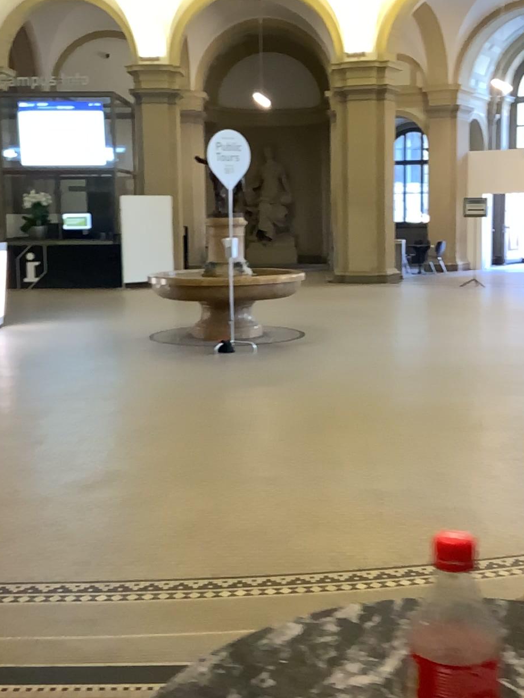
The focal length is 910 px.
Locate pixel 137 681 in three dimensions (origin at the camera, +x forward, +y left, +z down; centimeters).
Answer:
(310, 41, 109)

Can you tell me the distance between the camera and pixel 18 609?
3700 mm

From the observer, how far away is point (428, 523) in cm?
447

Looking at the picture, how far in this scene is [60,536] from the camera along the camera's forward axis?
4.41 meters

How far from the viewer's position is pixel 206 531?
14.5ft

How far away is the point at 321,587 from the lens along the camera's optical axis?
387 centimetres

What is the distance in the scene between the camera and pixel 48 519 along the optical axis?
182 inches

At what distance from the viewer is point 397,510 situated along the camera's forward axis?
4.60 metres

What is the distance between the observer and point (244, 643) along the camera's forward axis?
93 cm

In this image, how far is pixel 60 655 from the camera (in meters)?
3.29
